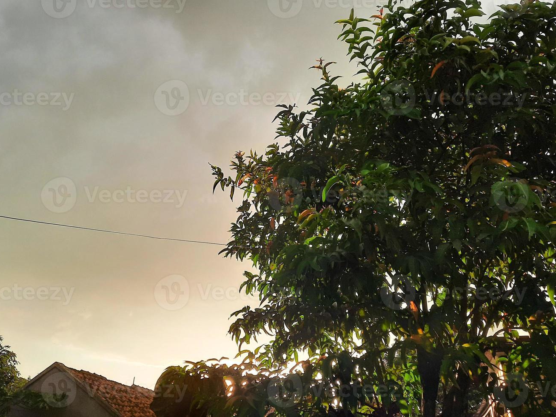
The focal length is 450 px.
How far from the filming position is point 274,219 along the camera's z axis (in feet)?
26.6

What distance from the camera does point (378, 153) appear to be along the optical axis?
6802 mm

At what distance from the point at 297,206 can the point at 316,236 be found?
1359 millimetres

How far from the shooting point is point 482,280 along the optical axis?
6.73 meters

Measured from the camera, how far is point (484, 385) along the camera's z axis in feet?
17.9

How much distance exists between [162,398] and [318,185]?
381 cm

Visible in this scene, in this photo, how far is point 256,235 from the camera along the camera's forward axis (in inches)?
348

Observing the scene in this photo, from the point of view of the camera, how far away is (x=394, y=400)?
619cm

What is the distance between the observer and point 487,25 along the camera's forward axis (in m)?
6.05

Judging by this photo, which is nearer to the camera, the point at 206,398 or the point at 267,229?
the point at 206,398

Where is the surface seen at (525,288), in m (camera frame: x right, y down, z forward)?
(3.14, 1.01, 5.80)

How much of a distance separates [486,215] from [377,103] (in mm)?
1997

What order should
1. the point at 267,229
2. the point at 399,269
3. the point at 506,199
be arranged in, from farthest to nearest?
the point at 267,229, the point at 399,269, the point at 506,199

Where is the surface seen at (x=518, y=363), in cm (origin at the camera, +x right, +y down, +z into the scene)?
(302, 195, 574)

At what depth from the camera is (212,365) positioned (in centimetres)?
606

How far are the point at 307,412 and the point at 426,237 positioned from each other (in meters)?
2.95

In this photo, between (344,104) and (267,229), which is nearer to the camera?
(344,104)

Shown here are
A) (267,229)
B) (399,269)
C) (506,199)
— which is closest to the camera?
(506,199)

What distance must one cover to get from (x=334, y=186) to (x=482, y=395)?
3.49m

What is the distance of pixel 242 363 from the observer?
6.25 metres

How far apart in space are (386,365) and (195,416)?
5.27 meters

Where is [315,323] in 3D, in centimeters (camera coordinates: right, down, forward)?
(56, 172, 669)

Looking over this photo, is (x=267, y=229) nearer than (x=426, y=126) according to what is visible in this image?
No
